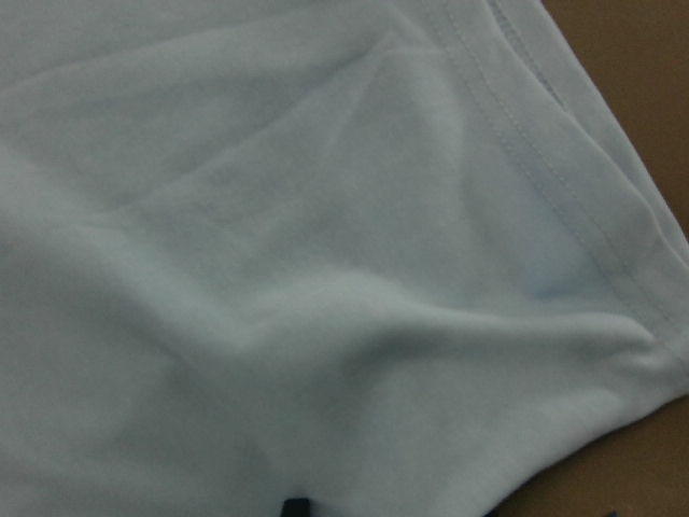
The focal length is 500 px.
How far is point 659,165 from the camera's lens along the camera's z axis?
0.15m

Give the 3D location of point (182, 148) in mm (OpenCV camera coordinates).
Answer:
(-51, -34, 155)

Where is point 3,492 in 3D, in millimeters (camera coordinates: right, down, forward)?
(-100, 69, 144)

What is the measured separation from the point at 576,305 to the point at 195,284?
0.11 metres

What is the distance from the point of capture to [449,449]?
145mm

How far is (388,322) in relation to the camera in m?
0.15

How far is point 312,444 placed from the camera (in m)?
0.14

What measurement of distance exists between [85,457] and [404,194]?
0.400ft

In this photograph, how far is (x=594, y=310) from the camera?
0.15m

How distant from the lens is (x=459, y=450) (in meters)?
0.14

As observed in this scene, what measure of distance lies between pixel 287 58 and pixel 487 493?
144 millimetres

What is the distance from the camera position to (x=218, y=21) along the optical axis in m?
0.16

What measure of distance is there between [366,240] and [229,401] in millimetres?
62

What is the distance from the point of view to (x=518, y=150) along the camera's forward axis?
154 mm

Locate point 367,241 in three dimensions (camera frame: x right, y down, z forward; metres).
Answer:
(0.007, -0.005, 0.151)

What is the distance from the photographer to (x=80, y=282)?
0.15 m

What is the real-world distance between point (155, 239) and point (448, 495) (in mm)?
114
